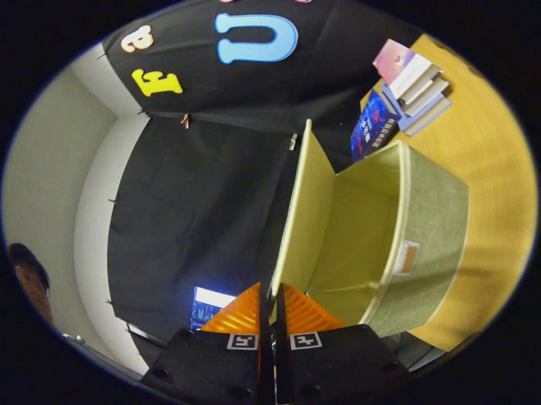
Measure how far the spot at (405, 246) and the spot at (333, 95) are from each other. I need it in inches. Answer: I get 36.2 inches.
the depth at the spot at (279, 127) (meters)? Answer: The spot at (279, 127) sits about 1.058 meters away.
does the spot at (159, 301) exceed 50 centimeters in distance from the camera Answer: yes
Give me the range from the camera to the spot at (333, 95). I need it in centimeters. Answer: The depth is 74.6 centimeters.
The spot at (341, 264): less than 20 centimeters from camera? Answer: no
